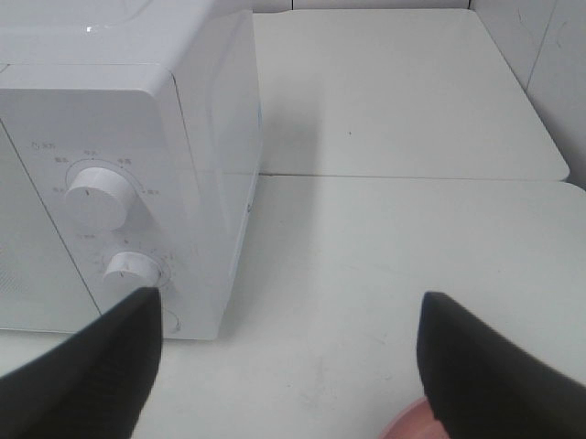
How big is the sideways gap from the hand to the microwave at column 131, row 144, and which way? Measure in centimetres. left by 8.9 cm
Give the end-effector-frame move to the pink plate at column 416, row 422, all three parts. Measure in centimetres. right by 9.3 cm, then down by 19.8 cm, then forward by 15.3 cm
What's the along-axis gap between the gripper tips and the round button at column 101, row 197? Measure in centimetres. approximately 15.4 cm
